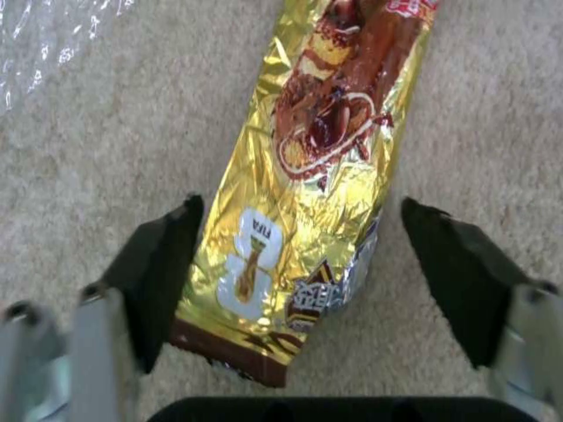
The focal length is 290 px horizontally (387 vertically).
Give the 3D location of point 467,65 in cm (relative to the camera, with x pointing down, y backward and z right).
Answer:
(-5.6, -14.4, 9.3)

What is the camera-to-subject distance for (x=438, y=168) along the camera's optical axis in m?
0.137

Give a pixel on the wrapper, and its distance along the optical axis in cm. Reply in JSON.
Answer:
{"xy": [305, 193], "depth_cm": 11.6}

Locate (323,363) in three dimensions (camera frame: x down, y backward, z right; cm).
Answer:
(5.0, -12.7, 1.8)

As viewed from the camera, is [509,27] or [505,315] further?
[509,27]

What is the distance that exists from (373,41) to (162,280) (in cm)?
11.4

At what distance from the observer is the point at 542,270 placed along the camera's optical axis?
13.0cm

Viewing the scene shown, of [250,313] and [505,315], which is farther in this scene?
[250,313]

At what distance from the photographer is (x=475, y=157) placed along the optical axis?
137 mm

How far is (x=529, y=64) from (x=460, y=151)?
0.051 metres

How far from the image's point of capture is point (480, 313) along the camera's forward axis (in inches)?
3.37

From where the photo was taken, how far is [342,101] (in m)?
0.122

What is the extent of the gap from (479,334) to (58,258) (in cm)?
17.2

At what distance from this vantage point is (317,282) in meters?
0.112

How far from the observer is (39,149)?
142 millimetres

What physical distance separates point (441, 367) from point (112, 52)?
196 mm

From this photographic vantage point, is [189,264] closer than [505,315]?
No

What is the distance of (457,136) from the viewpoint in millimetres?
139
